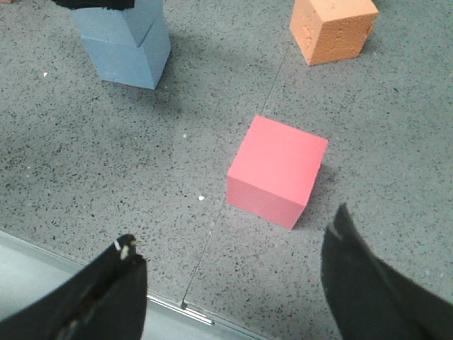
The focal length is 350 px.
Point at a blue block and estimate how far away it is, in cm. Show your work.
Position in the image: (131, 65)
Endpoints: (96, 67), (170, 50)
Size in the image = √((170 - 96)² + (67 - 50)²) = 76 px
True size ≈ 7.9 cm
Distance = focal length · true size / size in the image = 350 · 7.9 / 76 = 36.4 cm
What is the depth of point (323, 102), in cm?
36.5
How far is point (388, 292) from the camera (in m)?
0.08
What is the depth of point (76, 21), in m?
0.32
